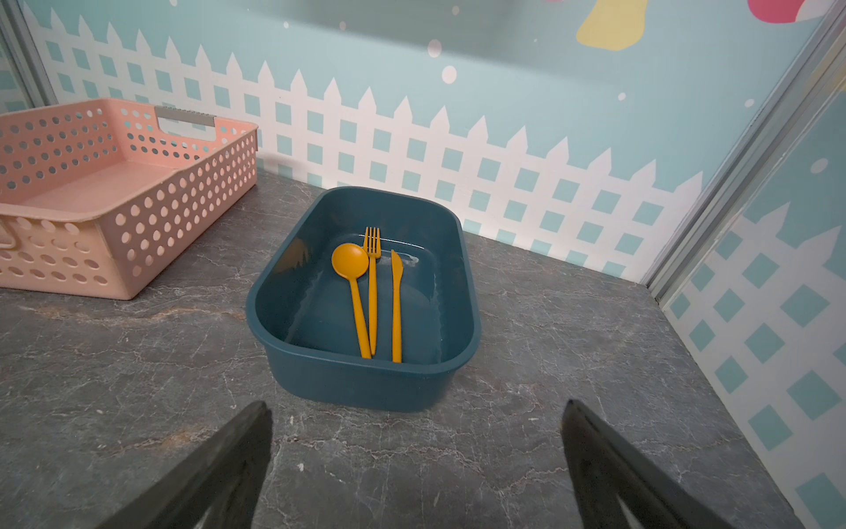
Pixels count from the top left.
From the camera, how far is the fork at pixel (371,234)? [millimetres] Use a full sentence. The camera is separated from the fork at pixel (371,234) by 390 millimetres.
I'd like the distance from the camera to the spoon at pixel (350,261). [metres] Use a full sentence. The spoon at pixel (350,261) has a depth from the camera of 0.332 metres.
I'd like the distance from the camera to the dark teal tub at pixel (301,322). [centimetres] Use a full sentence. The dark teal tub at pixel (301,322) appears at a camera distance of 27.0 centimetres.
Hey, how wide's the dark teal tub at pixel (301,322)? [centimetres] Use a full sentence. The width of the dark teal tub at pixel (301,322) is 16.2 centimetres.
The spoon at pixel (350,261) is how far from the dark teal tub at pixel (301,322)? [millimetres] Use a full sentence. The 3D distance between the dark teal tub at pixel (301,322) and the spoon at pixel (350,261) comes to 86 millimetres.
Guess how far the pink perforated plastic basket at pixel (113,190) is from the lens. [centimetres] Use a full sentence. The pink perforated plastic basket at pixel (113,190) has a depth from the camera of 37.9 centimetres.
